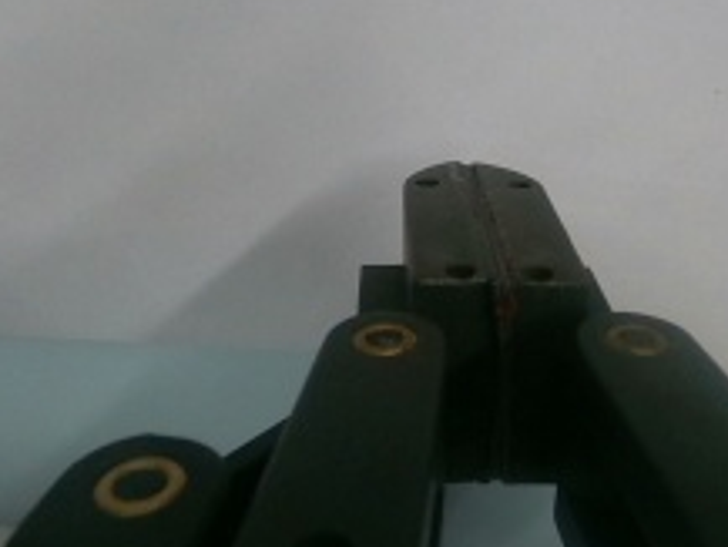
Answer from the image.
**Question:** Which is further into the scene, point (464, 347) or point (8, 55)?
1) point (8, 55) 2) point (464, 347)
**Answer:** 1

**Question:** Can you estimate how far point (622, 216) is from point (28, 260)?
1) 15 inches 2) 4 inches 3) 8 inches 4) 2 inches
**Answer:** 2

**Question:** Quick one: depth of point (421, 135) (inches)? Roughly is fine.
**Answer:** 5 inches

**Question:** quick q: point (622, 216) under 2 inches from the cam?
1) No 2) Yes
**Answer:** 1

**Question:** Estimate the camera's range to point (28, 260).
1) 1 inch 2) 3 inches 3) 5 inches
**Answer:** 3

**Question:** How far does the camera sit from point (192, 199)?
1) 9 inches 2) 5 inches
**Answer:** 2

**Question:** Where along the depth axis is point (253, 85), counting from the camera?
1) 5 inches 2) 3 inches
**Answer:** 1

